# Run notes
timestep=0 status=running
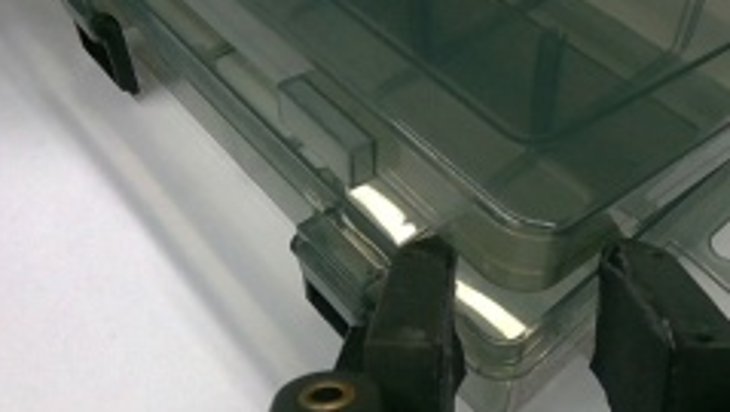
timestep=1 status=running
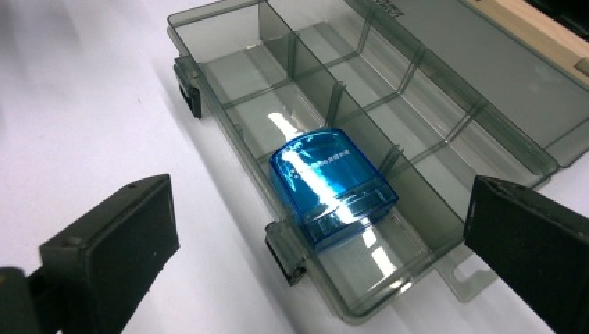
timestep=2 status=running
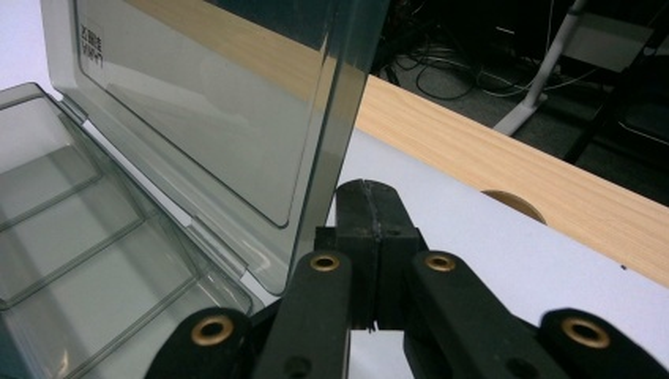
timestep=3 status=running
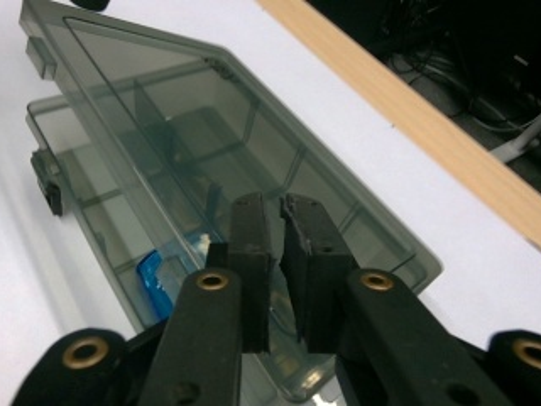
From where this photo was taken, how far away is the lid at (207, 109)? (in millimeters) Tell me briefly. The depth is 271 mm.
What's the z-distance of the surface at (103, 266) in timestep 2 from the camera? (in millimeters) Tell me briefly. Roughly 155 mm from the viewpoint.
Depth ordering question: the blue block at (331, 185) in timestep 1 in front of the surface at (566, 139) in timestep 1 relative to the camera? Yes.
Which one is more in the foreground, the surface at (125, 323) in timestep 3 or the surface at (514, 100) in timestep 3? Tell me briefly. Should be the surface at (125, 323) in timestep 3.
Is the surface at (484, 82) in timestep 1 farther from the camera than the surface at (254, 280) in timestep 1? Yes.
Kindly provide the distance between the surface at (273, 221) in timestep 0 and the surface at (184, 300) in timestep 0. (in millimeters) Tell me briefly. They're about 29 mm apart.
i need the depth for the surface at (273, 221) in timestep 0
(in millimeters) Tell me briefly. Somewhere near 177 mm.
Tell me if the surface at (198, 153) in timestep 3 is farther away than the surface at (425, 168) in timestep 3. No.
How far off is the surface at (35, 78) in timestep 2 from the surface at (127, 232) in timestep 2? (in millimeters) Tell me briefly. 201 mm or so.
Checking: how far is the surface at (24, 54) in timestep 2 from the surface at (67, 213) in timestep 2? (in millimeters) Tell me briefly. Just about 219 mm.
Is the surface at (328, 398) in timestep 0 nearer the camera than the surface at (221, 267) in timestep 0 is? Yes.
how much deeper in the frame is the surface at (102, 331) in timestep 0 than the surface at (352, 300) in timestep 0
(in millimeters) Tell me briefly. Looks like 56 mm.
